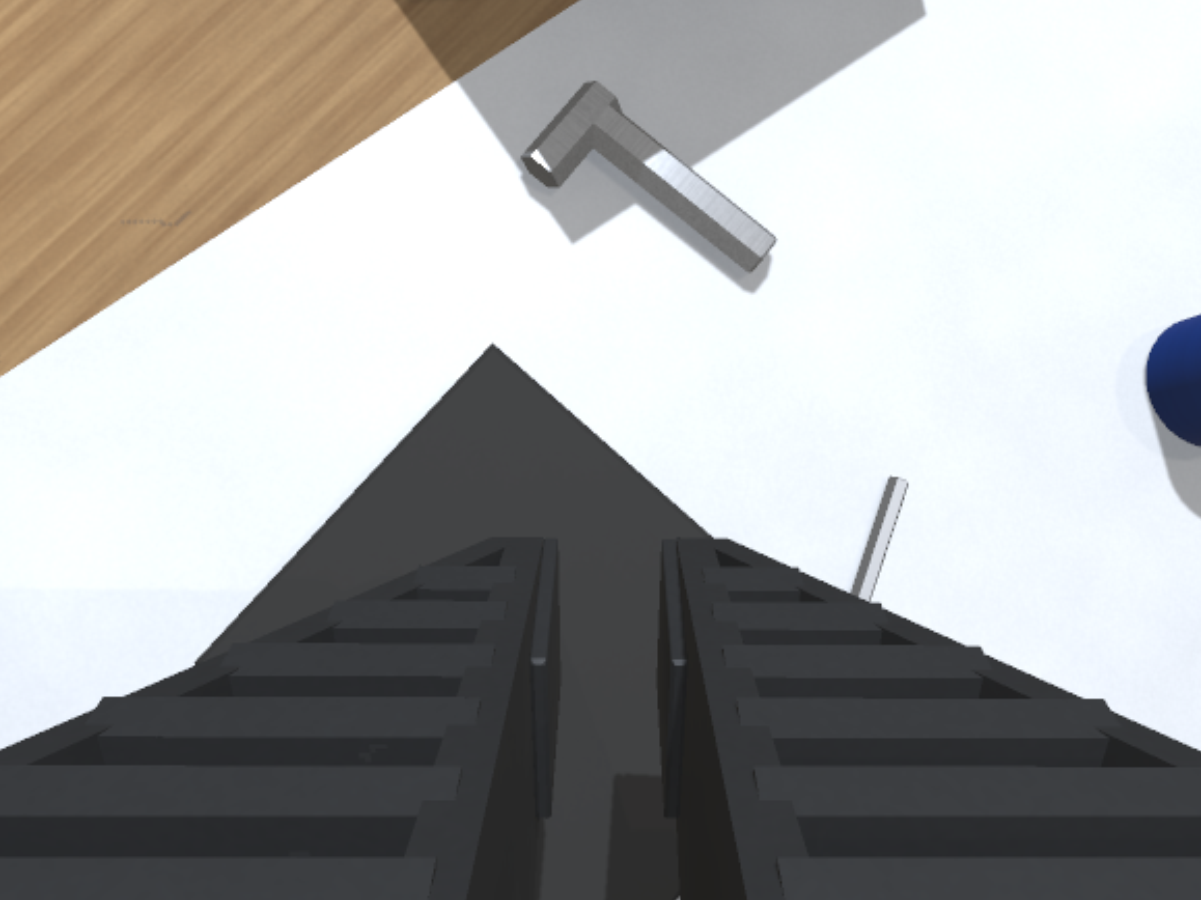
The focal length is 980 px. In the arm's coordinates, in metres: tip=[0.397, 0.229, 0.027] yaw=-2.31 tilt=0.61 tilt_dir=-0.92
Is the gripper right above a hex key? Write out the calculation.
Hex key: pixel (648, 169)
Spot straight below the gripper: (572, 593)
Gap right in the picture ≈ 0.012 m
Gap up in the picture ≈ 0.065 m
Picture right, in the arm's axes = (cos(yaw), sin(yaw)) = (cos(-2.31), sin(-2.31)) = (-0.674, -0.739)
Picture up, in the arm's axes = (-sin(yaw), cos(yaw)) = (0.739, -0.674)
Move = gap right × picture right + gap up × picture up = 0.012 × (-0.674, -0.739) + 0.065 × (0.739, -0.674) = (0.040, -0.053) m
Goal = tip + move = (0.397, 0.229) + (0.040, -0.053) = (0.437, 0.176) m
Distance to move = √(0.040² + (-0.053)²) = 0.066 m
Lined up (within 0.02 m)? 0.066 ≥ 0.02, so no
